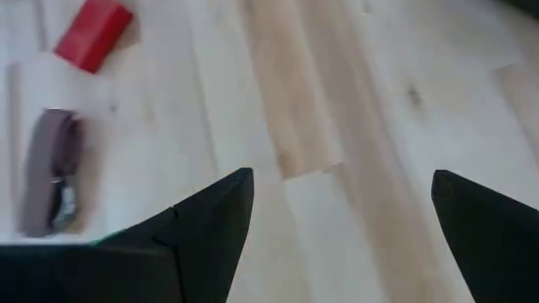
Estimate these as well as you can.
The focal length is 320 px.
1. Left of the end effector or right of it, where's the brown strap at (57,132)?
left
2. Is the red block at (103,18) right of the gripper or left of it?
left
3. In the wrist camera's image, what's the vertical gap between the red block at (103,18) and the gripper's pointing direction in cm? A rough figure will do. Just the number. Count up as positive.
5
4. How far does the camera sit from the brown strap at (57,132) in cm? A rough figure will do. Just the number.
23
